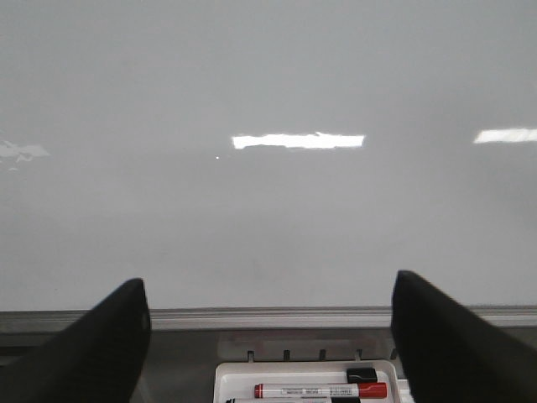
Alignment to the marker at [373, 389], two components please: lateral and vertical. Tell me briefly.
Answer: 114 millimeters right and 290 millimeters down, roughly.
